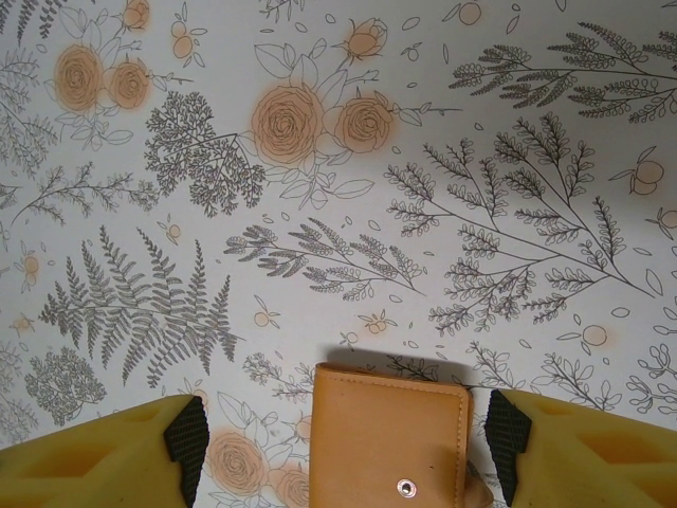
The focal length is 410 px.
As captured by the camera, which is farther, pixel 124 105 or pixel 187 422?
pixel 124 105

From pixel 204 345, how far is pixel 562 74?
0.225 metres

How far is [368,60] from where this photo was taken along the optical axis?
0.638 ft

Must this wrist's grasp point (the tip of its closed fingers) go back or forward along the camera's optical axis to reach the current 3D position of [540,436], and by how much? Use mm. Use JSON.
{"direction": "back", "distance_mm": 23}

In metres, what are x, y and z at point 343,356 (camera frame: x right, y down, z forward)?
(0.001, 0.053, 0.213)

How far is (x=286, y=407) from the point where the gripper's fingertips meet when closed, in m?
0.146

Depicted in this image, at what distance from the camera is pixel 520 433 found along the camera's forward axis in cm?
7.8

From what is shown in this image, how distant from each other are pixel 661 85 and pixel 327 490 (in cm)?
23.1

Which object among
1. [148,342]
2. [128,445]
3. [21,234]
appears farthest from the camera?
[21,234]

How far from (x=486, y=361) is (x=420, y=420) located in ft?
0.133

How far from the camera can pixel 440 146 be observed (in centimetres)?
18.8

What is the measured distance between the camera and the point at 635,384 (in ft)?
0.562

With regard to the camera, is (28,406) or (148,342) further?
(28,406)

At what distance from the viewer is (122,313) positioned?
0.851 ft

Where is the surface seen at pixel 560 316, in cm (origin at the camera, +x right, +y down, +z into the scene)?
(9.5, 2.7, 17.8)

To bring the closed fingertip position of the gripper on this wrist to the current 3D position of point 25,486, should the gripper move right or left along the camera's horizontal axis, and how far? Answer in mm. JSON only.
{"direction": "left", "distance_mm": 46}

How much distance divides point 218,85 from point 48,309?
196 millimetres

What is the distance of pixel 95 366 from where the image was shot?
271 mm

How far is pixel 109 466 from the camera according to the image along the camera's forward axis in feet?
0.203

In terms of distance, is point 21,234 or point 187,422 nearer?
point 187,422

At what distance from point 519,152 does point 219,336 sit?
183 mm

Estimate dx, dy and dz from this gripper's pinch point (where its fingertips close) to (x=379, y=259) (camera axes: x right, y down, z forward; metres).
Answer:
(0.017, -0.033, 0.109)

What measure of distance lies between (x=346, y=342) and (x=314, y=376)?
0.076 ft

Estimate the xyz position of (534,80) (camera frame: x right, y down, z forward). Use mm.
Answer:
(81, -73, 173)

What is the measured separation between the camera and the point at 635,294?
0.552ft

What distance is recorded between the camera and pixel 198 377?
0.244 m

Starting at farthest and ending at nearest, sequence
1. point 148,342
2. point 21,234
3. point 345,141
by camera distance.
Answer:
point 21,234 → point 148,342 → point 345,141
